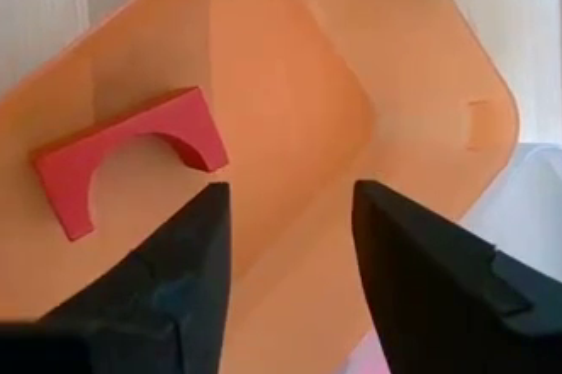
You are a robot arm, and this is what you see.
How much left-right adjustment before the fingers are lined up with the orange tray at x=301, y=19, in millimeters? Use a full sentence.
Laterally, the orange tray at x=301, y=19 lies away from the gripper tips by 18 millimeters right.

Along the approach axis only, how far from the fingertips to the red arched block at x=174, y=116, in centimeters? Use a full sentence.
Only counting the approach direction, the red arched block at x=174, y=116 is forward of the fingertip plane by 8.0 centimeters.

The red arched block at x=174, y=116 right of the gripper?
No

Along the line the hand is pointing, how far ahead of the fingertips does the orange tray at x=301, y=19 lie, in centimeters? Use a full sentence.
The forward offset of the orange tray at x=301, y=19 from the gripper's fingertips along the gripper's pointing direction is 14.7 centimeters.

